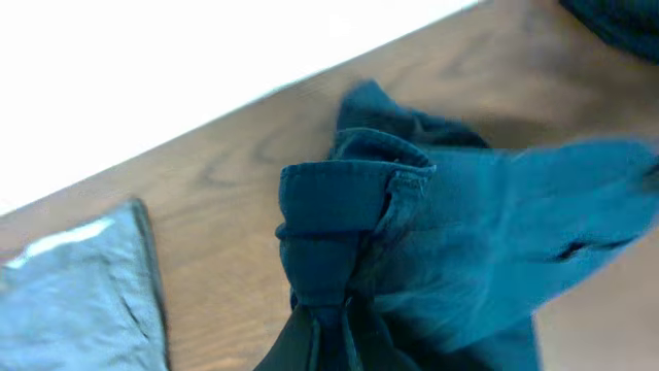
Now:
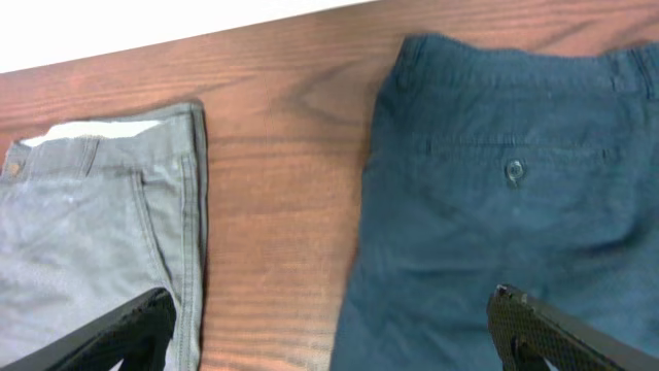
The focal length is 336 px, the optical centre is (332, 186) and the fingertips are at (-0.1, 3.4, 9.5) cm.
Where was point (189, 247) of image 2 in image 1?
[148, 297]
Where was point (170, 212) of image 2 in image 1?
[130, 277]
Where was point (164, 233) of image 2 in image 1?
[127, 292]
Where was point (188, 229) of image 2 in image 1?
[145, 284]
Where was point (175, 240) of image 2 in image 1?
[136, 295]
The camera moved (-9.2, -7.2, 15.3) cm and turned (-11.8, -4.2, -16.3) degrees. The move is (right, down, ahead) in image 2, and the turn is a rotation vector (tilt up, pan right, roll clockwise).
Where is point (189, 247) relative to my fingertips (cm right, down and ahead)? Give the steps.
Same point in image 1: (148, 297)
Lens distortion: small
With the camera's turn undone = (148, 297) rotated by (11.8, 4.2, 16.3) degrees = (171, 174)
Parallax in y = 174 - 247 = -73 px
Pixels from centre = 174 - 186 = -12 px
Depth = (focal length * move down - pixels from centre * move ahead) / parallax = (336 * (-7.2) - (-12) * 15.3) / (-73) = (-2419.2 - (-183.6)) / (-73) = -2235.6 / (-73) = 30.6 cm
Right of the camera = (x - centre x) * depth / focal length = (189 - 332) * 30.6 / 336 = -13.0 cm
Down from the camera = (y - centre y) * depth / focal length = (247 - 186) * 30.6 / 336 = 5.6 cm
Offset = (right, down, depth) - fingertips = (-13.0, 5.6, 30.6) - (-0.1, 3.4, 9.5) = (-12.9, 2.2, 21.1) cm
Would the fingertips close on that exact spot? no
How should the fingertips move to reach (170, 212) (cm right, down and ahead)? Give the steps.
Same point in image 1: (130, 277)
Lens distortion: small
With the camera's turn undone = (130, 277) rotated by (11.8, 4.2, 16.3) degrees = (158, 151)
Parallax in y = 151 - 212 = -61 px
Pixels from centre = 151 - 186 = -35 px
Depth = (focal length * move down - pixels from centre * move ahead) / parallax = (336 * (-7.2) - (-35) * 15.3) / (-61) = (-2419.2 - (-535.5)) / (-61) = -1883.7 / (-61) = 30.9 cm
Right of the camera = (x - centre x) * depth / focal length = (170 - 332) * 30.9 / 336 = -14.9 cm
Down from the camera = (y - centre y) * depth / focal length = (212 - 186) * 30.9 / 336 = 2.4 cm
Offset = (right, down, depth) - fingertips = (-14.9, 2.4, 30.9) - (-0.1, 3.4, 9.5) = (-14.8, -1.0, 21.4) cm
Would the fingertips close on that exact spot? no
